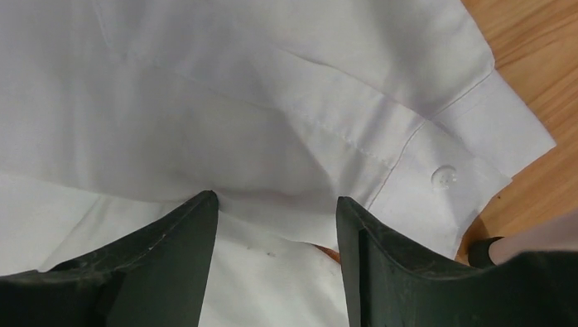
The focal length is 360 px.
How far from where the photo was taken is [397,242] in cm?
9.1

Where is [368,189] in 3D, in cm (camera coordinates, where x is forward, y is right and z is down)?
(15.9, 3.6, 1.1)

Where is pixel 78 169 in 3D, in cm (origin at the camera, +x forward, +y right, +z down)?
(12.9, -7.7, 0.2)

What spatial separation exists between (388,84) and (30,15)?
12.9 cm

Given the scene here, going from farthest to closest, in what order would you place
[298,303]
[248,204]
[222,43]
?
[298,303]
[248,204]
[222,43]

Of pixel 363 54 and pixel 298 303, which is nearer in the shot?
pixel 363 54

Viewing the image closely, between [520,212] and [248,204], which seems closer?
[248,204]

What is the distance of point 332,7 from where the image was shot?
0.127 metres

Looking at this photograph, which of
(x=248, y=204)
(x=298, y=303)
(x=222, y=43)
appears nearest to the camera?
(x=222, y=43)

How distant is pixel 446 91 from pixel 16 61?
16.2cm

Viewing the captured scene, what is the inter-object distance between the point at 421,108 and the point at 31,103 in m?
0.148

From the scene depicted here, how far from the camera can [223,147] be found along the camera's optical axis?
13.8 centimetres

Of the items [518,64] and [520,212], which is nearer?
[518,64]

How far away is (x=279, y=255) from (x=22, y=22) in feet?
0.427

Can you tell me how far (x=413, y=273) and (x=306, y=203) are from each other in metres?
0.091

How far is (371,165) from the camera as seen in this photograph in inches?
6.07

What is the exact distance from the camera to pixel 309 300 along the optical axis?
17.2 cm

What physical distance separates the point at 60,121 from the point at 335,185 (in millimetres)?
108

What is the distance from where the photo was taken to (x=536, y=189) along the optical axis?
7.20 inches

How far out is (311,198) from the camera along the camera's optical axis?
15.5 cm

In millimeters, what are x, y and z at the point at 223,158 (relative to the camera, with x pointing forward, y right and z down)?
(140, -25, -2)

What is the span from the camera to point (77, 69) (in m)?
0.120

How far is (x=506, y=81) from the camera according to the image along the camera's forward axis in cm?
15.8
